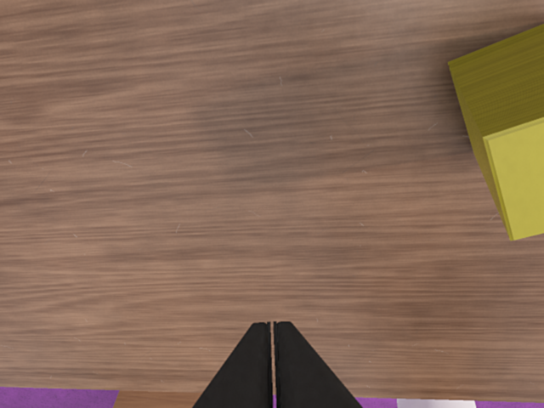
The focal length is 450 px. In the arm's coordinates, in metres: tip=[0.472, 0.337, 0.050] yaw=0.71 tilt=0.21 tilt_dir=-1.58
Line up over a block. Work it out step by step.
Block: pixel (507, 125)
Where the gripper would land: (297, 127)
Error right in the image ~ 0.069 m
Error up in the image ~ 0.039 m
Image right, in the arm's axes = (cos(yaw), sin(yaw)) = (cos(0.71), sin(0.71)) = (0.758, 0.652)
Image up, in the arm's axes = (-sin(yaw), cos(yaw)) = (-0.652, 0.758)
Move = error right * image right + error up * image up = 0.069 * (0.758, 0.652) + 0.039 * (-0.652, 0.758) = (0.027, 0.075) m
Goal = tip + move = (0.472, 0.337) + (0.027, 0.075) = (0.499, 0.412) m
Distance to move = sqrt(0.027**2 + 0.075**2) = 0.080 m
Lined up already (within 0.02 m)? 0.080 >= 0.02, so no
